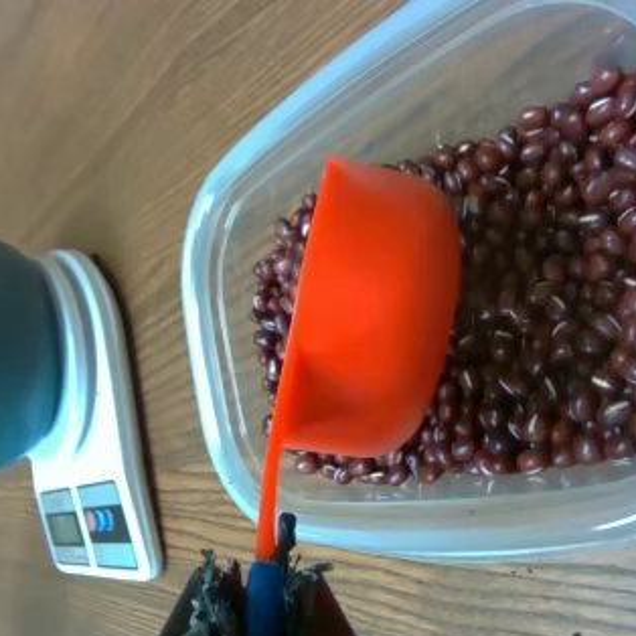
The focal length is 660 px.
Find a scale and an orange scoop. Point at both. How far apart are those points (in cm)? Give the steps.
Scale: pixel (88, 456), depth ~ 41.3 cm
Orange scoop: pixel (379, 264), depth ~ 12.9 cm
Difference in the image plane ~ 16.0 cm
Depth difference = 41.3 - 12.9 = 28.4 cm
Straight-line distance = sqrt(difference in the image plane**2 + depth difference**2) = sqrt(16.0**2 + 28.4**2) = 32.6 cm
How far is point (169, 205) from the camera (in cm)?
36.9
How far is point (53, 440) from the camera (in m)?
0.41
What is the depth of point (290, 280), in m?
0.22
